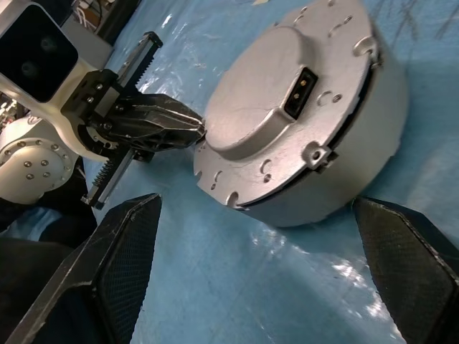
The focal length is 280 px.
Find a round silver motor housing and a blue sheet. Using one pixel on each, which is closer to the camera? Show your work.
Round silver motor housing: pixel (306, 111), depth ≈ 9.3 cm
Blue sheet: pixel (234, 279), depth ≈ 13.9 cm
Depths: 9.3 < 13.9
Closer: round silver motor housing
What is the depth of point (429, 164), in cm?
9.5
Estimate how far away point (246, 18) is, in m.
0.247
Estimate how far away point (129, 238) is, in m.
0.071
